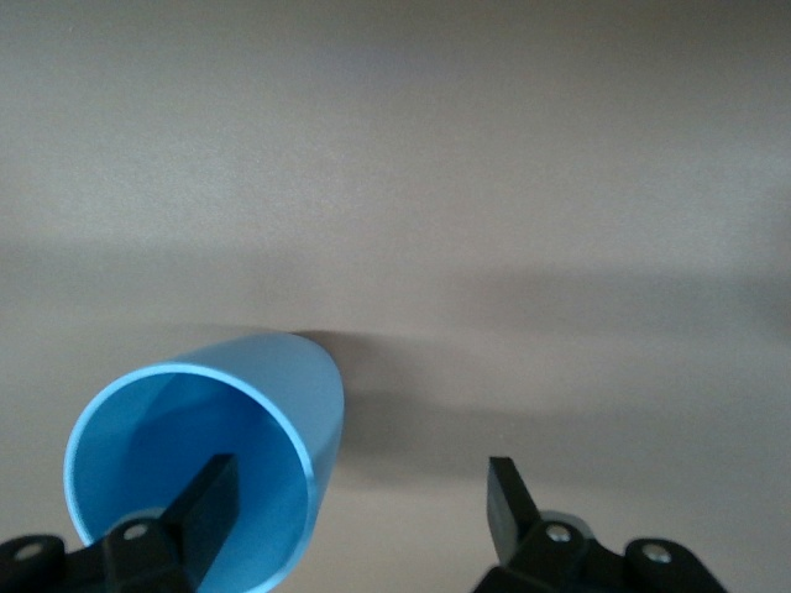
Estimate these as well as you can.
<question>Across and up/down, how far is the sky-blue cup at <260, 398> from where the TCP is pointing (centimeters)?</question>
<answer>2.8 left, then 3.5 up</answer>
